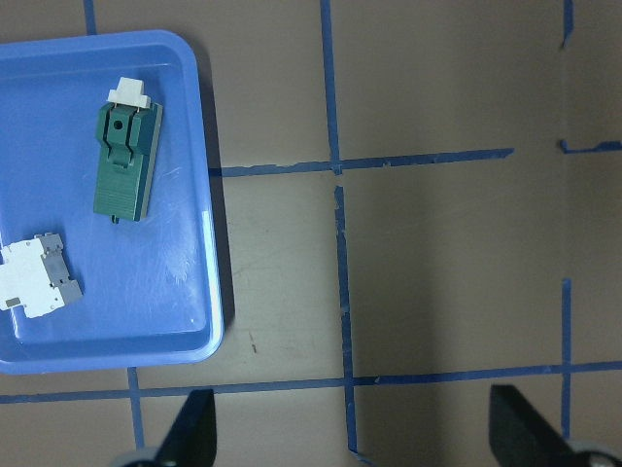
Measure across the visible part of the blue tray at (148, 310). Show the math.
True size: about 33.3 cm
Edge pixels: (89, 36), (112, 367)
Size in the image = sqrt((112 - 89)^2 + (367 - 36)^2) = 332 px
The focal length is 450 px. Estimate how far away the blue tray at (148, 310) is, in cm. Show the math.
Distance from the camera = focal length * true size / size in the image = 450 * 33.3 / 332 = 45.1 cm
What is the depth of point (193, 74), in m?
0.433
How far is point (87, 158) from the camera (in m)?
0.471
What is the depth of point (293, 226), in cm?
48.0
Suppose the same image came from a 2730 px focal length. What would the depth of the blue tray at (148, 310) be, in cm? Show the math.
Distance from the camera = focal length * true size / size in the image = 2730 * 33.3 / 332 = 273.8 cm
